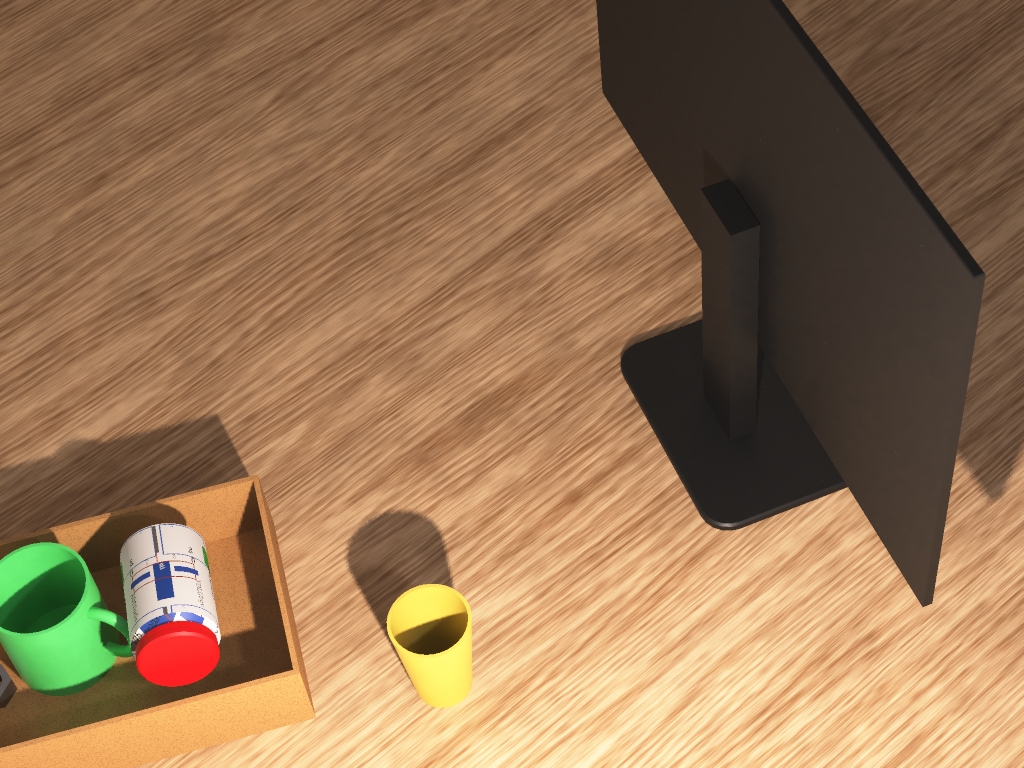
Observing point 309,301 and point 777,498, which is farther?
point 309,301

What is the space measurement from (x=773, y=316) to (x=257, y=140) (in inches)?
26.87

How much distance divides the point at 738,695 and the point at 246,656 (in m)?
0.410

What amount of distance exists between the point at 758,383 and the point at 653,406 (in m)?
0.097

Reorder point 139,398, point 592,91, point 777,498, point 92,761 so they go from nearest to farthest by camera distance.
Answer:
1. point 92,761
2. point 777,498
3. point 139,398
4. point 592,91

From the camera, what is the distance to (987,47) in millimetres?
1986

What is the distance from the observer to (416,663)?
4.939ft

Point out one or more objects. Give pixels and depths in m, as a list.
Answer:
- monitor (793, 280): 1.467 m
- mug (44, 602): 1.647 m

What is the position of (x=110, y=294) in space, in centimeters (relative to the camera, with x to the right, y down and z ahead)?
(-39.2, -8.7, 188.5)

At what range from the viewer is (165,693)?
63.18 inches

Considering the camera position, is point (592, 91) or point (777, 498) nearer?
point (777, 498)

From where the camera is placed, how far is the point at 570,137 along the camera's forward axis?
77.16 inches

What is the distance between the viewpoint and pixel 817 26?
6.651 feet

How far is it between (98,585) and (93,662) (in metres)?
0.097

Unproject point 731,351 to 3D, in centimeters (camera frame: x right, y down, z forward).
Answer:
(18.2, -2.7, 160.3)

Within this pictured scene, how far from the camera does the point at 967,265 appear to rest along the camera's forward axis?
115.2 cm

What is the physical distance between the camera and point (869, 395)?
4.572 feet

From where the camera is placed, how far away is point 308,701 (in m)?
1.559
